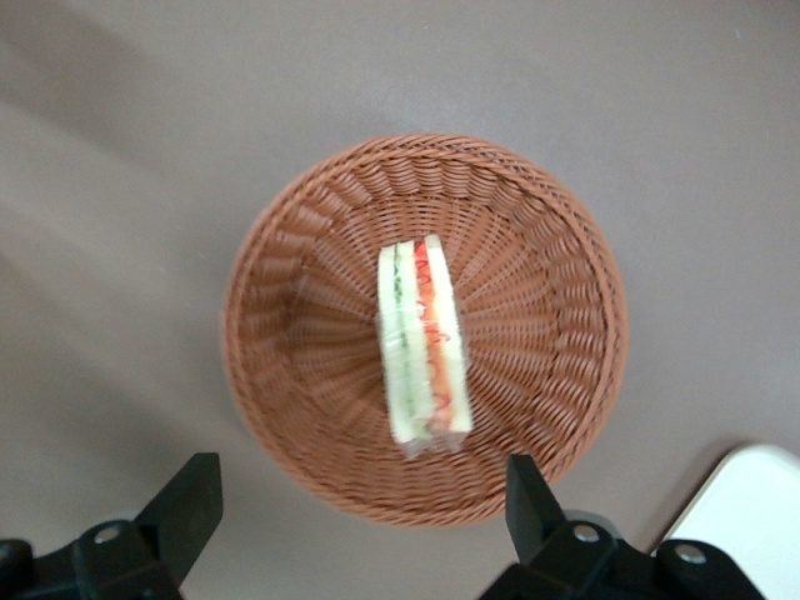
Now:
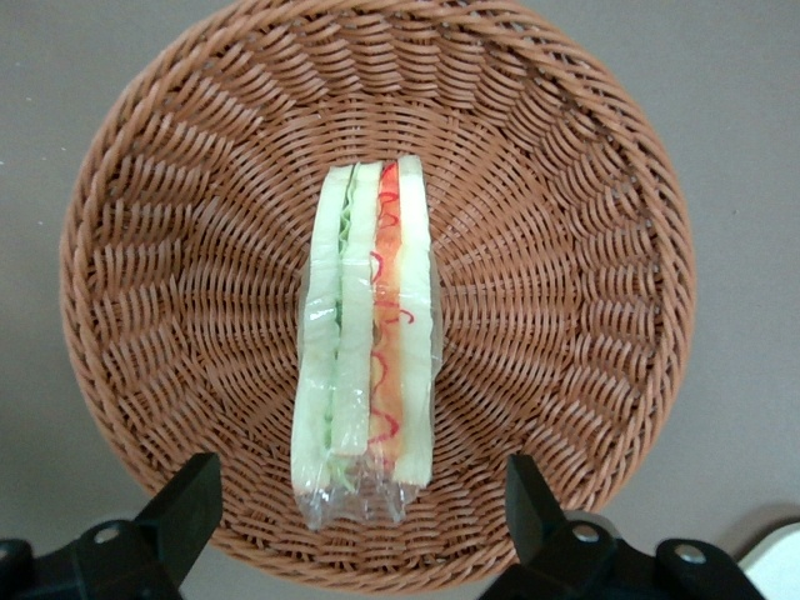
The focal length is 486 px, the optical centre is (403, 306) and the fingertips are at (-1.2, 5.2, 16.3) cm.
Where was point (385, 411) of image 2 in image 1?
[441, 392]
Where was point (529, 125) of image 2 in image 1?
[504, 204]
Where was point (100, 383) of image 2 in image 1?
[250, 404]
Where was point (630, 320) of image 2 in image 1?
[588, 320]
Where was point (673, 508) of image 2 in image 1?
[648, 445]
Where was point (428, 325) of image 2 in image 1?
[458, 340]
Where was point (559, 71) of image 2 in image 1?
[516, 178]
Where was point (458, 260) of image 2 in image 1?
[470, 295]
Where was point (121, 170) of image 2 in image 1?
[254, 268]
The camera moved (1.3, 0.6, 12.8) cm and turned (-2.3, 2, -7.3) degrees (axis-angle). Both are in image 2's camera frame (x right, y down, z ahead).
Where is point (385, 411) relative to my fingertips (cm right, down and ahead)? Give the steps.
Same point in image 1: (441, 392)
Lens distortion: small
Corrected for the turn = (441, 392) rotated by (2.3, -2, 7.3) degrees = (414, 375)
Disparity in y = 375 - 411 = -36 px
Pixels from centre = 375 - 306 = 69 px
Depth = (focal length * move down - pixels from centre * move ahead) / disparity = (486 * 0.6 - 69 * 12.8) / (-36) = (291.6 - 883.2) / (-36) = -591.6 / (-36) = 16.4 cm
Right of the camera = (x - centre x) * depth / focal length = (385 - 403) * 16.4 / 486 = -0.6 cm
Down from the camera = (y - centre y) * depth / focal length = (411 - 306) * 16.4 / 486 = 3.5 cm
Offset = (right, down, depth) - fingertips = (-0.6, 3.5, 16.4) - (-1.2, 5.2, 16.3) = (0.6, -1.7, 0.1) cm
Between the fingers? maybe
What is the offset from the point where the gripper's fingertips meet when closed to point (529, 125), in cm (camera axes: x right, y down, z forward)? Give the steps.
Same point in image 1: (504, 204)
Lens distortion: small
Corrected for the turn = (504, 204) rotated by (2.3, -2, 7.3) degrees = (501, 197)
Disparity in y = 197 - 125 = 72 px
Pixels from centre = 197 - 306 = -109 px
Depth = (focal length * move down - pixels from centre * move ahead) / disparity = (486 * 0.6 - (-109) * 12.8) / 72 = (291.6 - (-1395.2)) / 72 = 1686.8 / 72 = 23.4 cm
Right of the camera = (x - centre x) * depth / focal length = (529 - 403) * 23.4 / 486 = 6.1 cm
Down from the camera = (y - centre y) * depth / focal length = (125 - 306) * 23.4 / 486 = -8.7 cm
Offset = (right, down, depth) - fingertips = (6.1, -8.7, 23.4) - (-1.2, 5.2, 16.3) = (7.3, -13.9, 7.1) cm
Between the fingers? no
